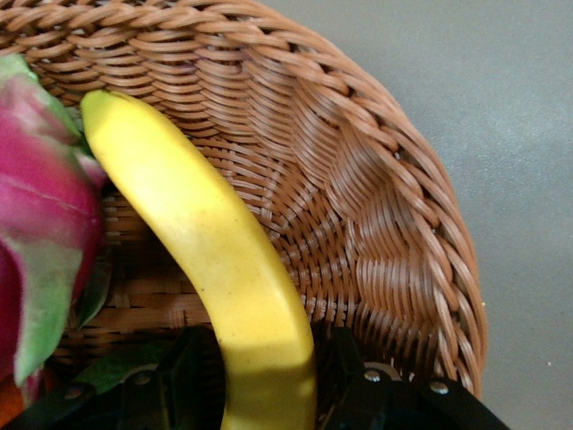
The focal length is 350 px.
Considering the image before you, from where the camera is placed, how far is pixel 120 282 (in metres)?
0.169

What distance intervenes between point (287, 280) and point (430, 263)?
0.051m

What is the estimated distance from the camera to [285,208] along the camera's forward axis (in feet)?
0.527

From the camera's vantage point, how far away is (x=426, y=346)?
0.374 feet

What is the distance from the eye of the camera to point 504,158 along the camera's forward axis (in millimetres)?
168

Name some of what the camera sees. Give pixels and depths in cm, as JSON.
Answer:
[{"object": "banana", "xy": [206, 260], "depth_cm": 12.6}, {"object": "basket", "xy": [358, 188], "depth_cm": 13.1}, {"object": "dragon fruit", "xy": [40, 206], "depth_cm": 11.2}]

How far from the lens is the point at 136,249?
16.7cm

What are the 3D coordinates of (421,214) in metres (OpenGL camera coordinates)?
(0.041, 0.001, -0.107)

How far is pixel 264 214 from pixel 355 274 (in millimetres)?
50

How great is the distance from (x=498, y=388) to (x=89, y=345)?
0.204 meters

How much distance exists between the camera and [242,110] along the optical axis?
14.4 centimetres

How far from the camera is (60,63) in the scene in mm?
135

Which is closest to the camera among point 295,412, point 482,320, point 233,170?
point 482,320

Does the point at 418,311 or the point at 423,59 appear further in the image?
the point at 423,59

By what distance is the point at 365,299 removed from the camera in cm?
15.0

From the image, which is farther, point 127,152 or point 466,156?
point 466,156

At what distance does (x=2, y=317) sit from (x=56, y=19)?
10.1 cm

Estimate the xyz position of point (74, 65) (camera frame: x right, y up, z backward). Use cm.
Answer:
(-8.5, 6.0, -13.6)
